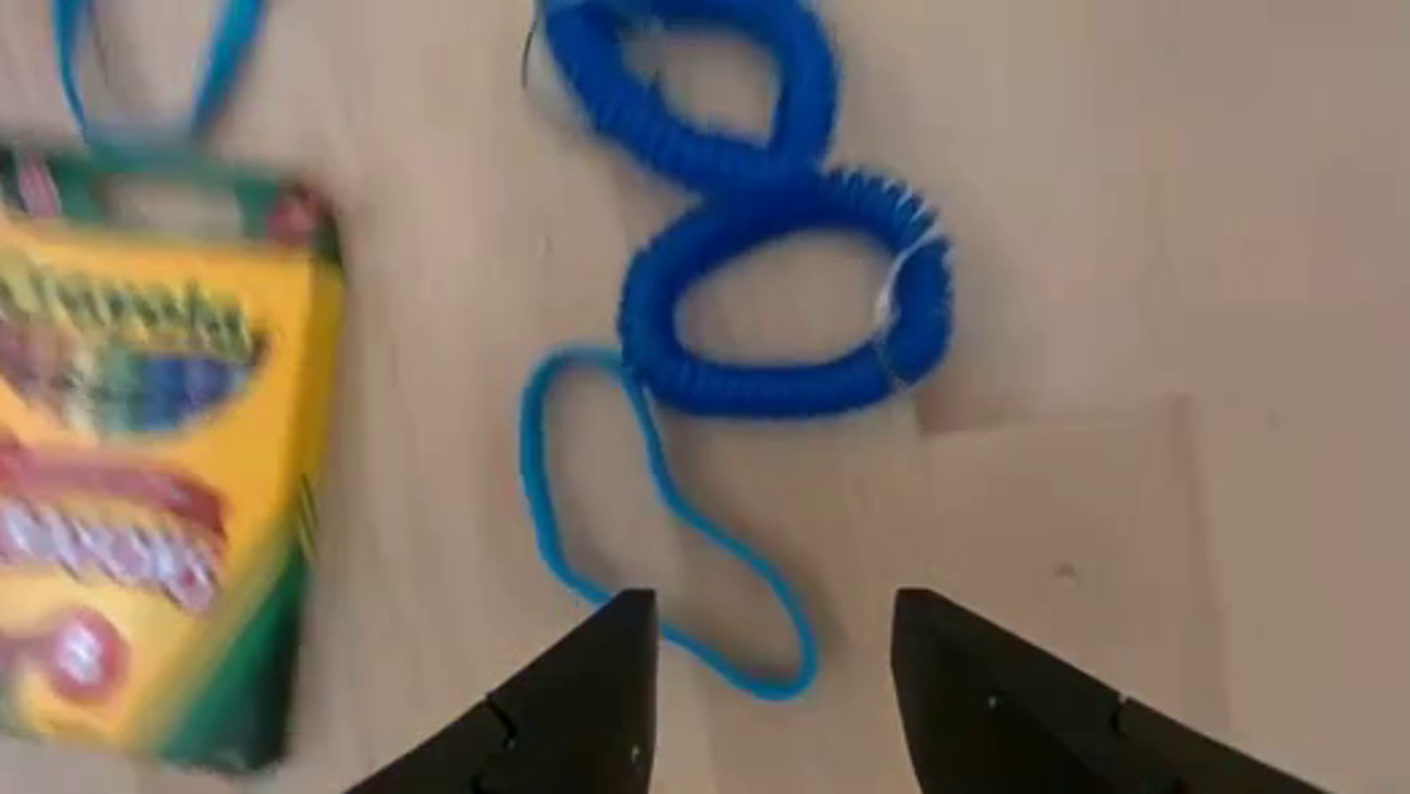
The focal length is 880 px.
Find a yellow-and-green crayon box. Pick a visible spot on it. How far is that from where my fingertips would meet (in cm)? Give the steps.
Where the fingertips would meet: at (789, 629), depth ≈ 10.9 cm
Yellow-and-green crayon box: at (143, 340), depth ≈ 16.0 cm
Forward = object depth − fingertip depth = 16.0 − 10.9 = 5.1 cm
Right of the fingertips ≈ -11.4 cm
Down from the fingertips ≈ -4.4 cm
Straight-line distance = √(forward² + right² + down²) = √(5.1² + (-11.4)² + (-4.4)²) = 13.2 cm
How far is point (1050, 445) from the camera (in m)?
0.157
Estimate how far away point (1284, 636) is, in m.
0.155
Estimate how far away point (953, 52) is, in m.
0.153
